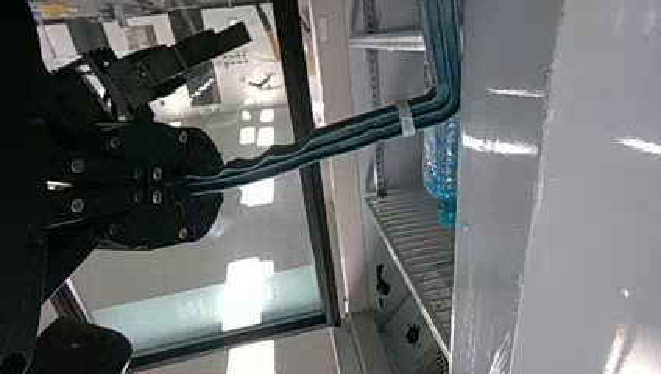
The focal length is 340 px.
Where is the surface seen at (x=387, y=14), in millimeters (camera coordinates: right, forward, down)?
(100, 593, -302)

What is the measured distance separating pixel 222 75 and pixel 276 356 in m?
0.809

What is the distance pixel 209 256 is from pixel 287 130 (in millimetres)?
401

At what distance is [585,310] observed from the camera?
0.144 m

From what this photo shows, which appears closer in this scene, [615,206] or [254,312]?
[615,206]

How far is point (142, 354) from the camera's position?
3.259 feet

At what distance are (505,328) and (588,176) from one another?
0.252 ft

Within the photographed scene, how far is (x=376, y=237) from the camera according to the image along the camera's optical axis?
865mm

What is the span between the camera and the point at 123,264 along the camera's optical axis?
34.20 inches

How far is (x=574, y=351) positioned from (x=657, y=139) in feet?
0.333

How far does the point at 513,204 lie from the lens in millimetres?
128

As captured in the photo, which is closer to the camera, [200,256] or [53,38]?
[53,38]

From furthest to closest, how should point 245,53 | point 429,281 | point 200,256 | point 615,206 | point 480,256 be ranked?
point 200,256
point 245,53
point 429,281
point 480,256
point 615,206

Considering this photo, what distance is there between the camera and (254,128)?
29.97 inches

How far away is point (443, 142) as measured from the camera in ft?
1.315

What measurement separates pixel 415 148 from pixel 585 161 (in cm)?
66.8

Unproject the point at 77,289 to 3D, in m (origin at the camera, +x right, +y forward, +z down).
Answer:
(-0.668, 0.883, 0.274)

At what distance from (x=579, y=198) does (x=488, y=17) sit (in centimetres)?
7.2

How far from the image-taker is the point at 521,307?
140mm

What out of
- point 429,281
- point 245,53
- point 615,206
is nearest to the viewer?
point 615,206

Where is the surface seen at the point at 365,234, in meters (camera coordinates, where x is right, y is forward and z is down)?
(0.089, 0.862, 0.125)

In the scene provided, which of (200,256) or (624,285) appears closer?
(624,285)

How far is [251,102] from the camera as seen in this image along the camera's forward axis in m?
0.738
